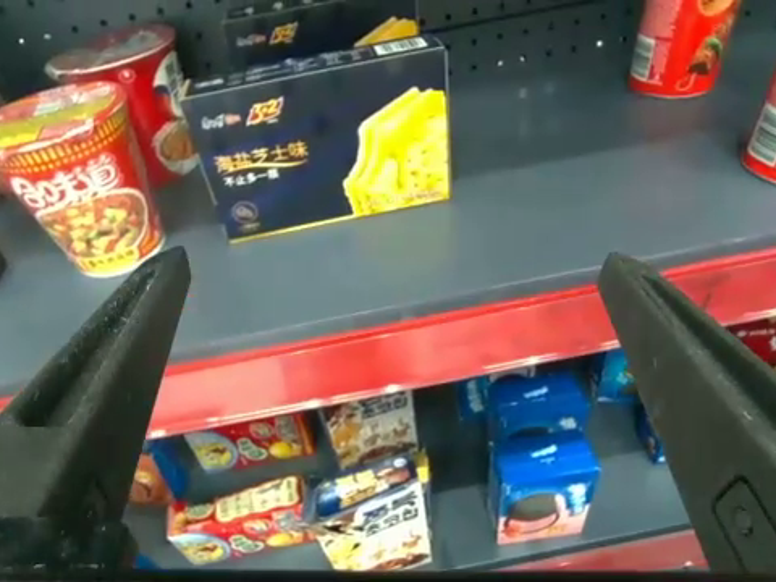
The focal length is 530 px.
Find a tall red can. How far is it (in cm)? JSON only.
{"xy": [684, 25], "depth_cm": 40.4}
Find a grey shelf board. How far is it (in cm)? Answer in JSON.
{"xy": [598, 170], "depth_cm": 37.9}
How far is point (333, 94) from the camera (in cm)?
30.8
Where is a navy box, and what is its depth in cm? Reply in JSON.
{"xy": [322, 128], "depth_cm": 31.9}
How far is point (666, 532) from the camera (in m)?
0.58
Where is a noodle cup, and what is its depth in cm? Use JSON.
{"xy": [55, 143], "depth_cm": 28.3}
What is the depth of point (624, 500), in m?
0.60
